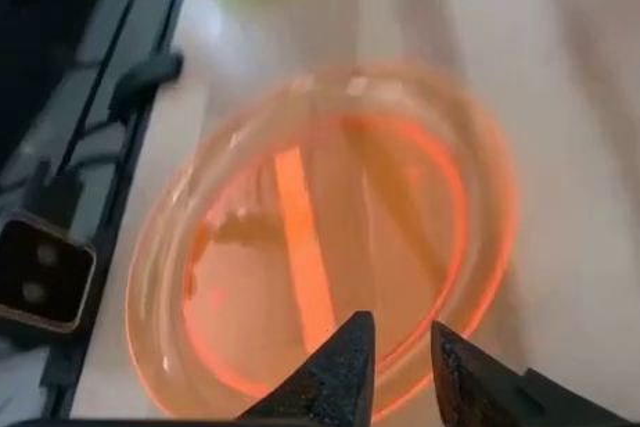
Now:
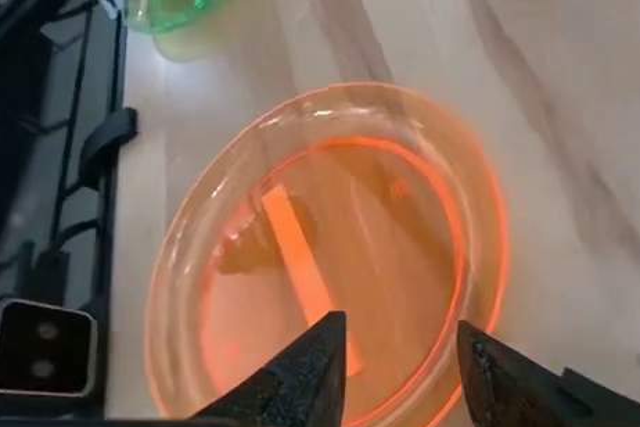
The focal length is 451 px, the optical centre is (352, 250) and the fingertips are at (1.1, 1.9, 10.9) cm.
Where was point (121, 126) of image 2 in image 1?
[166, 66]
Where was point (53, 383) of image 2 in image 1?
[41, 308]
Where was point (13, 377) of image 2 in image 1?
[1, 293]
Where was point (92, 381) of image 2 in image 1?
[80, 316]
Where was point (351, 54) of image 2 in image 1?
[422, 38]
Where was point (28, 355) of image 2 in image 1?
[20, 275]
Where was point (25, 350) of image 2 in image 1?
[18, 269]
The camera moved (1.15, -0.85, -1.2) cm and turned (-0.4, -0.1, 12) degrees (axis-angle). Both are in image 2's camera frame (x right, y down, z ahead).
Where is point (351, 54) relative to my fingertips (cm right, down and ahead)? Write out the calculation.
Match in image 1: (422, 38)
Lens distortion: small
Corrected for the turn = (422, 38) rotated by (0.4, 0.1, -12) degrees = (377, 24)
Disparity in y = 24 - 54 = -30 px
Pixels from centre = 24 - 250 = -226 px
Depth = (focal length * move down - pixels from centre * move ahead) / disparity = (451 * (-0.85) - (-226) * (-1.2)) / (-30) = (-383.35 - 271.2) / (-30) = -654.55 / (-30) = 21.8 cm
Right of the camera = (x - centre x) * depth / focal length = (351 - 352) * 21.8 / 451 = 0.0 cm
Down from the camera = (y - centre y) * depth / focal length = (54 - 250) * 21.8 / 451 = -9.5 cm
From the fingertips = (right, down, depth) - fingertips = (0.0, -9.5, 21.8) - (1.1, 1.9, 10.9) = (-1.1, -11.4, 10.9) cm
Would the fingertips close on that exact spot? no
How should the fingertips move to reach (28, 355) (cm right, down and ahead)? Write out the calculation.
Match in image 1: (20, 275)
Lens distortion: small
Corrected for the turn = (20, 275) rotated by (0.4, 0.1, -12) degrees = (34, 340)
Disparity in y = 340 - 355 = -15 px
Pixels from centre = 340 - 250 = 90 px
Depth = (focal length * move down - pixels from centre * move ahead) / disparity = (451 * (-0.85) - 90 * (-1.2)) / (-15) = (-383.35 - (-108)) / (-15) = -275.35 / (-15) = 18.4 cm
Right of the camera: about -13.4 cm
Down from the camera: about 4.3 cm
From the fingertips = (right, down, depth) - fingertips = (-13.4, 4.3, 18.4) - (1.1, 1.9, 10.9) = (-14.5, 2.4, 7.5) cm
Would the fingertips close on that exact spot? no
